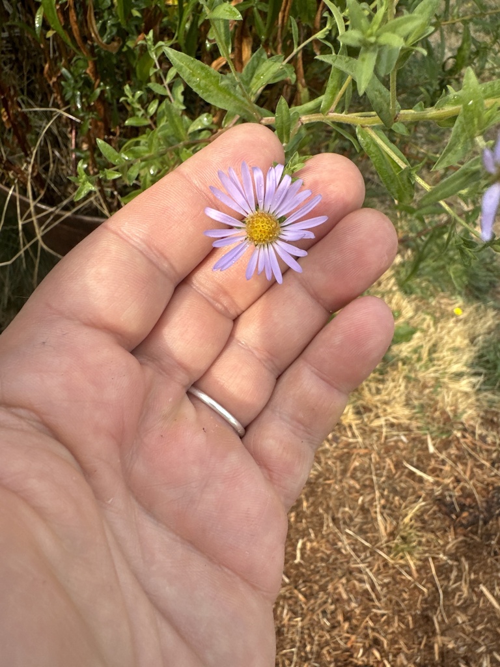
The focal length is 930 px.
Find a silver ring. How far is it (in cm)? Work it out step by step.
Pixel: (218, 410)
Edge pixels: (189, 387), (244, 432)
Apparent span = sqrt((244 - 189)^2 + (432 - 387)^2) = 71 px
Real span: about 2.1 cm
Distance = focal length * real span / apparent span = 930 * 2.1 / 71 = 27.5 cm
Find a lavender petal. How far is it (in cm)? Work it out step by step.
Pixel: (248, 185)
Edge pixels: (243, 162), (252, 210)
Apparent span = sqrt((252 - 243)^2 + (210 - 162)^2) = 49 px
Real span: about 1.3 cm
Distance = focal length * real span / apparent span = 930 * 1.3 / 49 = 24.7 cm
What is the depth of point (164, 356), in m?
0.265
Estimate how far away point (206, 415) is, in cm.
26.7
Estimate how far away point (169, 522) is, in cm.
24.5
